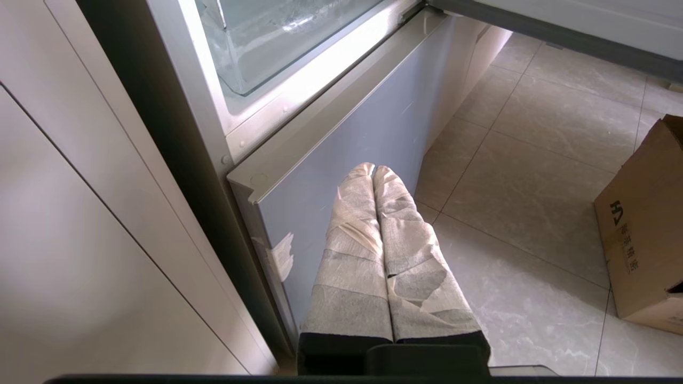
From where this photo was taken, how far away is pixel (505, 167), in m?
1.462 m.
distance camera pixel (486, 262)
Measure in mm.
1192 mm.
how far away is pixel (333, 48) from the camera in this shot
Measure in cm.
48.0 cm.
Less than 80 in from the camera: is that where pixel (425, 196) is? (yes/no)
Yes.
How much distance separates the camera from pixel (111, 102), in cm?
25.7 cm.
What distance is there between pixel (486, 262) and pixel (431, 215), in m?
0.253 m.
